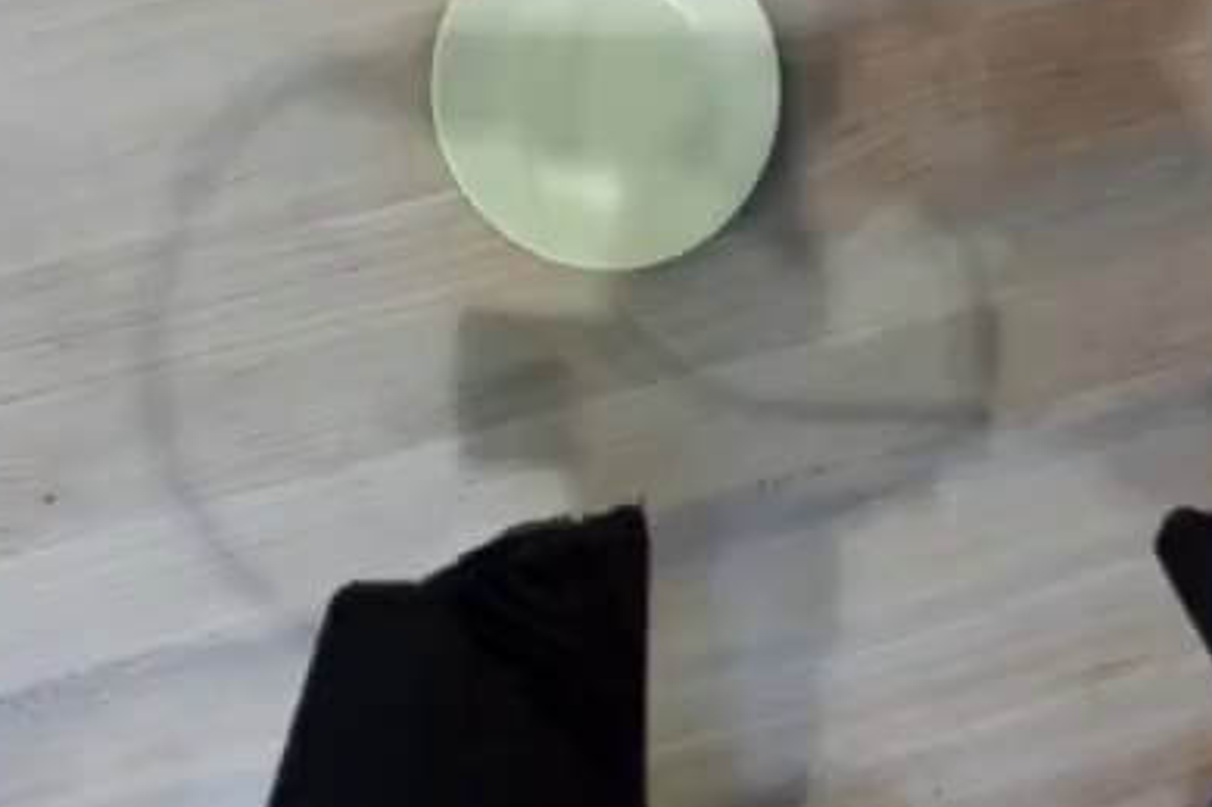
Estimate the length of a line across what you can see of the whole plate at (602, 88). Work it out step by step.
True size ≈ 11.5 cm
Opposite edges: (431, 88), (780, 88)
Apparent size = 780 - 431 = 349 px
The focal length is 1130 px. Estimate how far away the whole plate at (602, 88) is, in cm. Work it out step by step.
Distance = focal length * true size / apparent size = 1130 * 11.5 / 349 = 37.2 cm
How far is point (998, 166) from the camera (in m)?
0.40
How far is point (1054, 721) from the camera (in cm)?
45.2
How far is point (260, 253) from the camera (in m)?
0.38
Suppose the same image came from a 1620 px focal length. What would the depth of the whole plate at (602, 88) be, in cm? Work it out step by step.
Distance = focal length * true size / apparent size = 1620 * 11.5 / 349 = 53.4 cm
